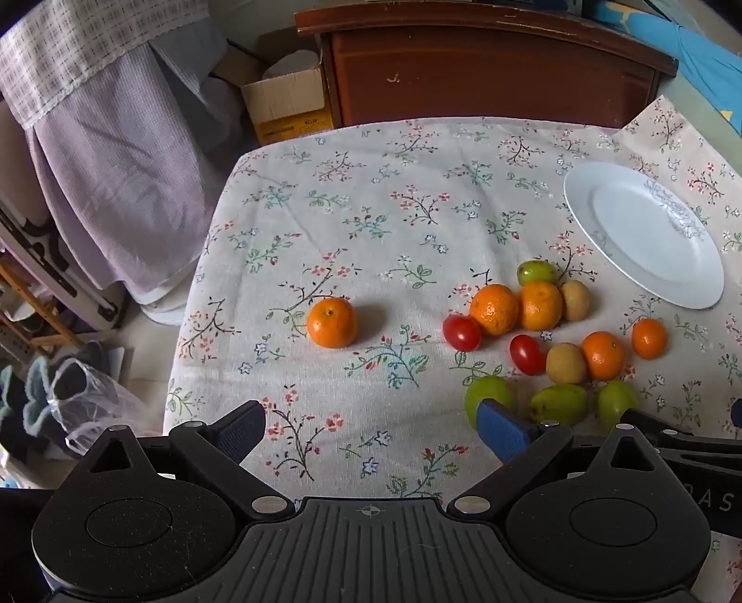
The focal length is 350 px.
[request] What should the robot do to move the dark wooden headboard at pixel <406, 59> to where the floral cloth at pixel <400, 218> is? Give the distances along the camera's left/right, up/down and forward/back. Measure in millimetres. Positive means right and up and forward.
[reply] [-13, -199, -9]
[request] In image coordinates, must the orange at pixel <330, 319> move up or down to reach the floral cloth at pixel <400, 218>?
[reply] up
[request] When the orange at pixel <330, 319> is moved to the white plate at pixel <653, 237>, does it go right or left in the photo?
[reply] right
